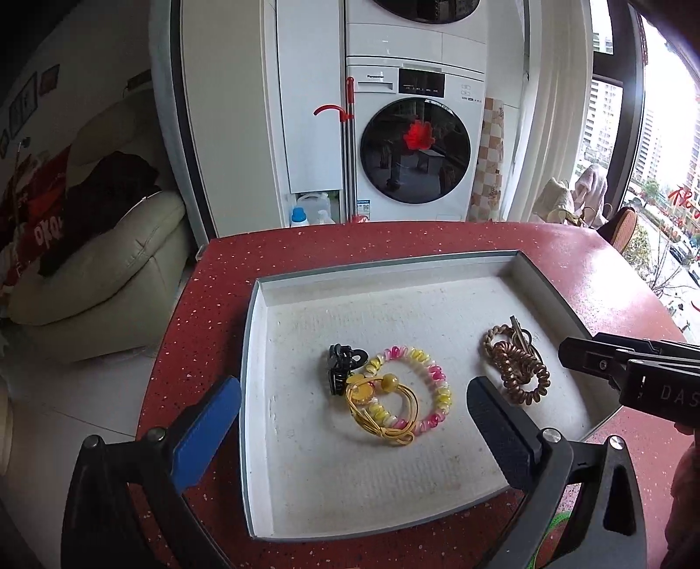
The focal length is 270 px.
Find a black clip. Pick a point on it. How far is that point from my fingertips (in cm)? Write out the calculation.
Where the fingertips would meet: at (352, 369), depth ≈ 13.1 cm
Black clip: at (344, 358), depth ≈ 18.9 cm
Ahead = object depth - fingertip depth = 18.9 - 13.1 = 5.8 cm
Right of the fingertips ≈ -0.6 cm
Down from the fingertips ≈ 0.8 cm
Distance = √(ahead² + right² + down²) = √(5.8² + (-0.6)² + 0.8²) = 5.9 cm
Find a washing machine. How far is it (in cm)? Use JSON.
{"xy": [419, 117], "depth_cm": 88.8}
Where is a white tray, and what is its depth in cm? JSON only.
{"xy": [317, 477], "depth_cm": 14.5}
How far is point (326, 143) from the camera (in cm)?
98.0
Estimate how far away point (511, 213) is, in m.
1.116
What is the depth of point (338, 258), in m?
0.317
